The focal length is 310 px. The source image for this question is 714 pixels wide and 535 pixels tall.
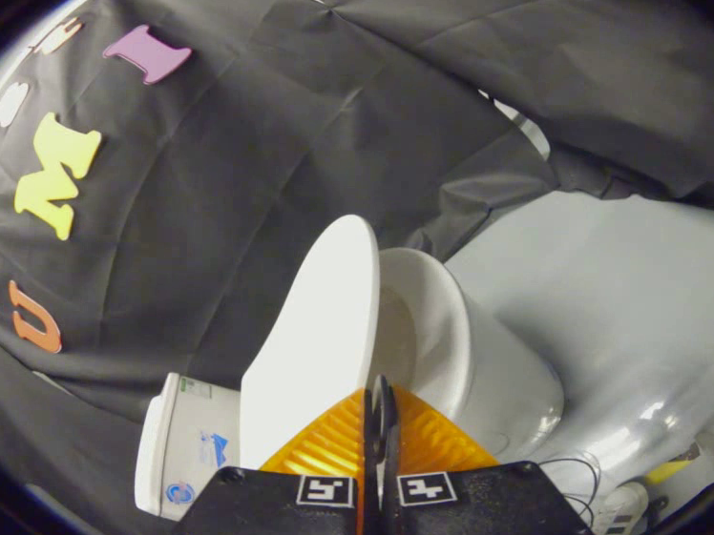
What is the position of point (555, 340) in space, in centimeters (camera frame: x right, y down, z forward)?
(38.9, 16.8, 50.1)

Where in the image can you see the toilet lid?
[318, 332]

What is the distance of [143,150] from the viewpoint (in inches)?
26.34

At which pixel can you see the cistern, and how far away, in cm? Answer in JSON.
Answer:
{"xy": [180, 442], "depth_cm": 36.8}

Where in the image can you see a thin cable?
(597,479)

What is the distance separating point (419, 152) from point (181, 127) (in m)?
0.71

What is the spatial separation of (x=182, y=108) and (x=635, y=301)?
1.20m

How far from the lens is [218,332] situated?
3.416 ft

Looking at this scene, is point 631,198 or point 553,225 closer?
point 631,198

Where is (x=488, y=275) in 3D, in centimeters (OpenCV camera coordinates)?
(36.3, 2.4, 80.1)

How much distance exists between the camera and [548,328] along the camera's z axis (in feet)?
1.75

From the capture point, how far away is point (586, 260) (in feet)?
1.74

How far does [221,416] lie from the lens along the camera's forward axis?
486 mm

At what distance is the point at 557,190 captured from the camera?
719 millimetres

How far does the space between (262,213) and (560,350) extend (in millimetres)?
886

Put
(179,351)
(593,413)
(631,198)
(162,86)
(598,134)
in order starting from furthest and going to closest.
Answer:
(179,351)
(162,86)
(631,198)
(598,134)
(593,413)

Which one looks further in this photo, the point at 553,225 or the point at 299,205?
the point at 299,205

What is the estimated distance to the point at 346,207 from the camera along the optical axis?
97.2cm

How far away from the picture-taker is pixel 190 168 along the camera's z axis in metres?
0.76

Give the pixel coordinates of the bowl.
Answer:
(442, 332)

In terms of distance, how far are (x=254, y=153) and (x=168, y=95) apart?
0.37 meters
